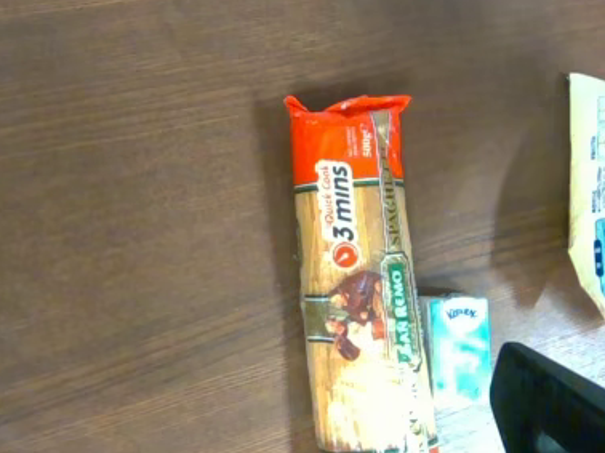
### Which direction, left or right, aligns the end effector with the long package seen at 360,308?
I'm going with right.

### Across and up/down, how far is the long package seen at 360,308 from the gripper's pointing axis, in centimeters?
The gripper should go 8.2 cm right and 15.3 cm down.

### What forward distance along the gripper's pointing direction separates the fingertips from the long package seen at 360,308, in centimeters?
Around 21.1 cm forward.

